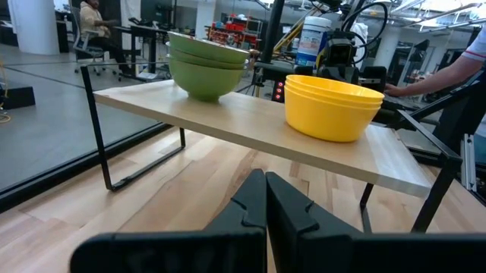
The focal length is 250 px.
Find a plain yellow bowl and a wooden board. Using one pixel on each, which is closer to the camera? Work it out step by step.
Plain yellow bowl: at (329, 121), depth ≈ 27.2 cm
Wooden board: at (244, 120), depth ≈ 32.5 cm
Comparison: 27.2 < 32.5
Closer to the camera: plain yellow bowl
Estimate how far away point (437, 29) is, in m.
2.73
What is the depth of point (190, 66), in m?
0.33
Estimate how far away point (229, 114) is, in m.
0.34
